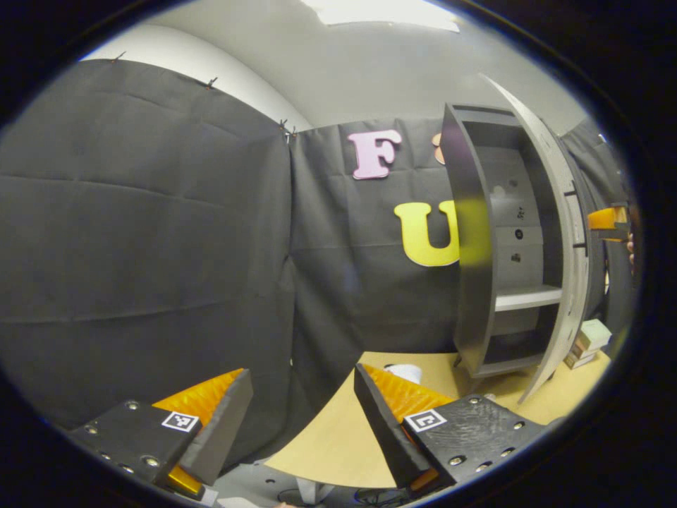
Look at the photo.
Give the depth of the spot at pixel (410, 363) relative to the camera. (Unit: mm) 890
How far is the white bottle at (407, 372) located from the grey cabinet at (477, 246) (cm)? 48.7
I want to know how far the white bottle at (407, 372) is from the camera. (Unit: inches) 24.2
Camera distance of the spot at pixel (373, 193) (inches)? 42.9
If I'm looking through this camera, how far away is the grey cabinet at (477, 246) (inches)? 23.1
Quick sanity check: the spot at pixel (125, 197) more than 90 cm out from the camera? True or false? False.
